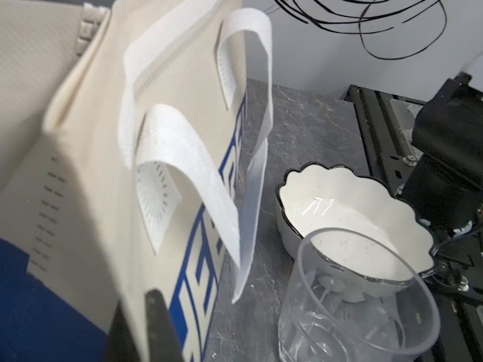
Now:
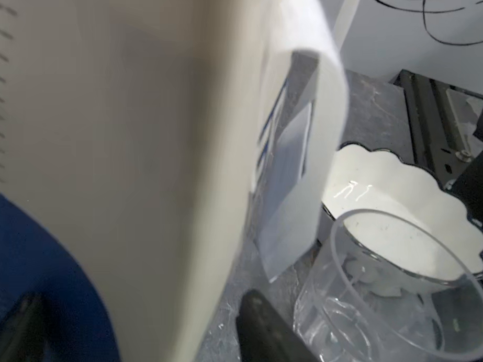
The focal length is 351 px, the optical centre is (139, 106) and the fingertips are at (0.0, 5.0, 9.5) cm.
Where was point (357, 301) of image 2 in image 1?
[328, 316]
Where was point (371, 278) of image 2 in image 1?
[340, 288]
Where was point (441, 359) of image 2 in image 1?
[403, 355]
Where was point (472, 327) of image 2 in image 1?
[424, 321]
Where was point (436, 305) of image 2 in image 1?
[398, 304]
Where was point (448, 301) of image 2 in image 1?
[407, 298]
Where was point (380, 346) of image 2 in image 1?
[355, 349]
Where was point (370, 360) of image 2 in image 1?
out of view
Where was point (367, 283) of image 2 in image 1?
[338, 292]
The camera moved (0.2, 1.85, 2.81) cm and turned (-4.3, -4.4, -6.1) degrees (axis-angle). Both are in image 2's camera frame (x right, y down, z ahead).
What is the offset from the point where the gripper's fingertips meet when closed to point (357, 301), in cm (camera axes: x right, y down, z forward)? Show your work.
Same point in image 1: (328, 316)
Lens distortion: small
Without the rotation = (328, 316) rotated by (4.3, 4.4, 6.1) degrees = (332, 310)
Parallax in x = 332 - 357 = -25 px
Pixels from centre = 332 - 139 = 193 px
Depth = (focal length * move right - pixels from centre * move ahead) / parallax = (351 * 0.2 - 193 * 2.81) / (-25) = (70.2 - 542.33) / (-25) = -472.13 / (-25) = 18.9 cm
Right of the camera ~ 11.8 cm
Down from the camera ~ 9.9 cm
Offset = (right, down, depth) - fingertips = (11.8, 9.9, 18.9) - (0.0, 5.0, 9.5) = (11.8, 4.9, 9.4) cm
Between the fingers? no
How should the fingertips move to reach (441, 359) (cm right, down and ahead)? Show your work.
Same point in image 1: (403, 355)
Lens distortion: small
Without the rotation = (403, 355) rotated by (4.3, 4.4, 6.1) degrees = (404, 358)
Parallax in x = 404 - 441 = -37 px
Pixels from centre = 404 - 139 = 265 px
Depth = (focal length * move right - pixels from centre * move ahead) / parallax = (351 * 0.2 - 265 * 2.81) / (-37) = (70.2 - 744.65) / (-37) = -674.45 / (-37) = 18.2 cm
Right of the camera ~ 15.7 cm
Down from the camera ~ 12.4 cm
Offset = (right, down, depth) - fingertips = (15.7, 12.4, 18.2) - (0.0, 5.0, 9.5) = (15.7, 7.4, 8.7) cm
Between the fingers? no
